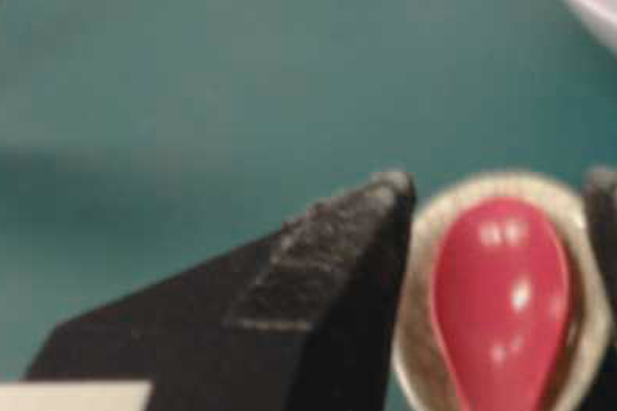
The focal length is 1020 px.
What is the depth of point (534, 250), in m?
0.278
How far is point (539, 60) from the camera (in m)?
0.372
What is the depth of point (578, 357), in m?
0.262
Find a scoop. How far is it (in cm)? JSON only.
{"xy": [503, 275], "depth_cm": 27.8}
